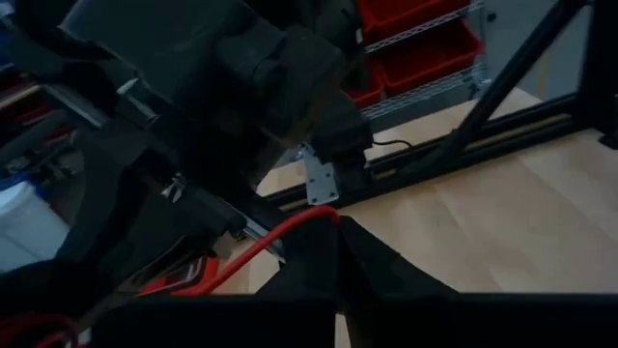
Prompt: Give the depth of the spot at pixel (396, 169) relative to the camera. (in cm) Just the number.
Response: 49.6

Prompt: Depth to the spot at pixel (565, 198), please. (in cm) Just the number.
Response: 37.3

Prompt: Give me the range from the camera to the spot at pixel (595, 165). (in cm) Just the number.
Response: 39.3

